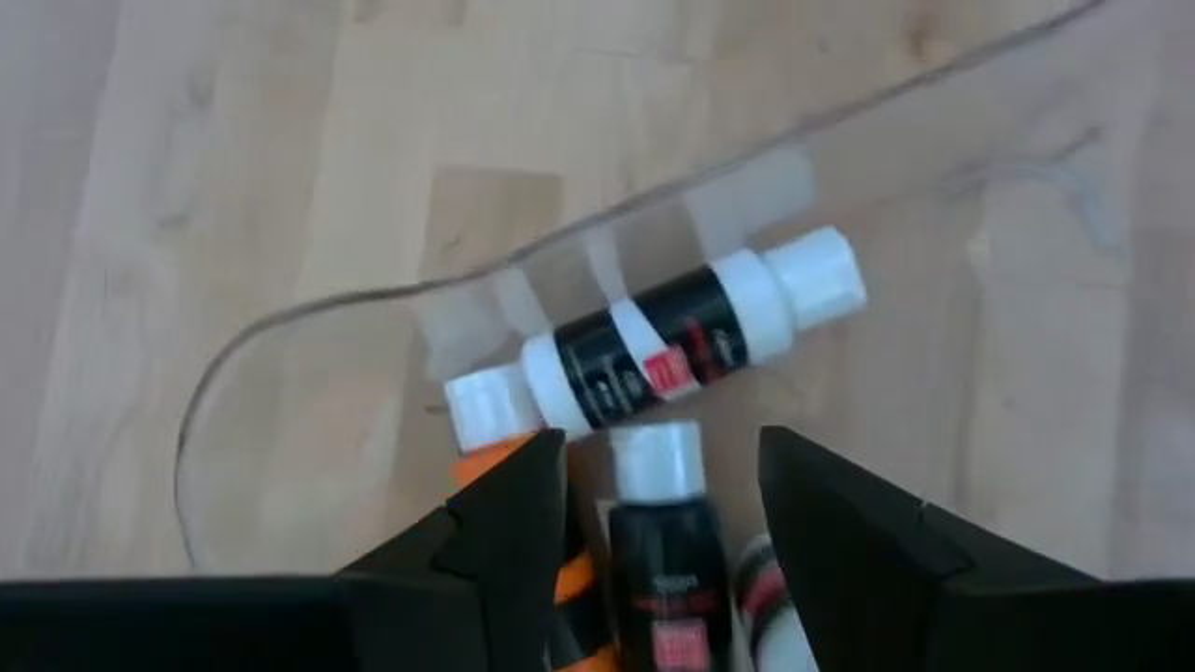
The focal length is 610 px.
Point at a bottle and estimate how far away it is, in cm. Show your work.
Pixel: (656, 514)
Edge pixels: (611, 554), (721, 544)
Size in the image = sqrt((721 - 611)^2 + (554 - 544)^2) = 110 px
True size: about 3.0 cm
Depth = focal length * true size / size in the image = 610 * 3.0 / 110 = 16.6 cm
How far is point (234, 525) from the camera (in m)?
0.212
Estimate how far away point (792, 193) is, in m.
0.199
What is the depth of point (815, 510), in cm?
8.3
